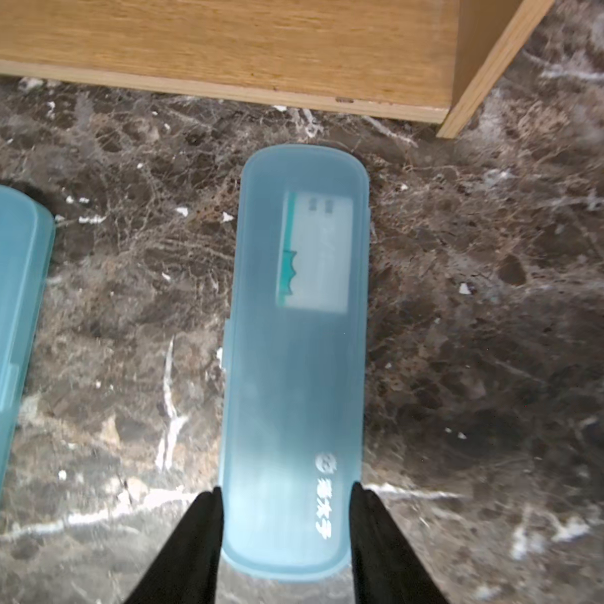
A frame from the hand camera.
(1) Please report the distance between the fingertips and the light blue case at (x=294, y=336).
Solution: 3.8 inches in a straight line.
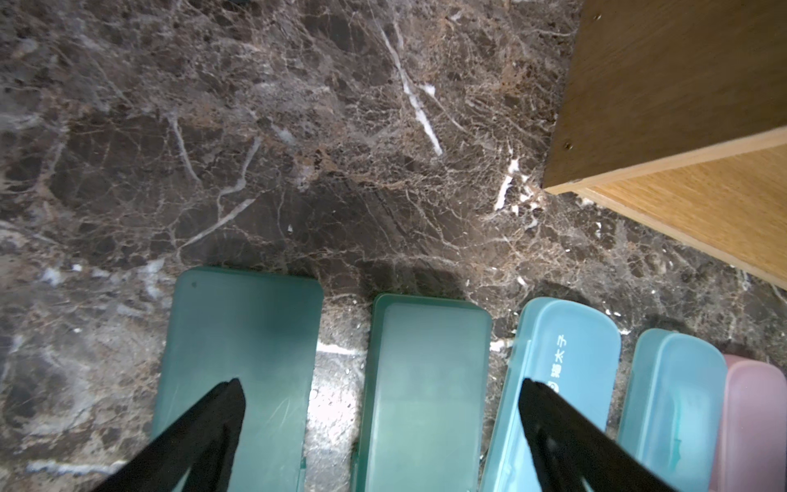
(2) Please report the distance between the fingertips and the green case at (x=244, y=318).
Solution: 3.2 inches in a straight line.
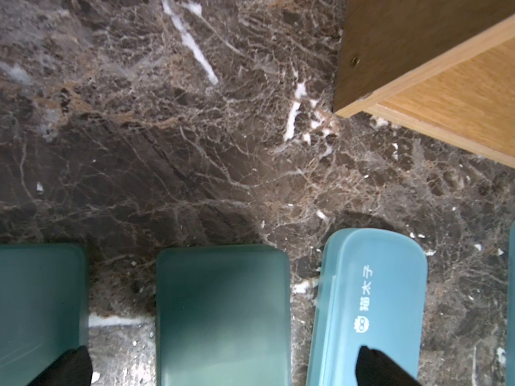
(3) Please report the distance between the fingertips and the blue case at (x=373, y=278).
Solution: 4.5 inches in a straight line.
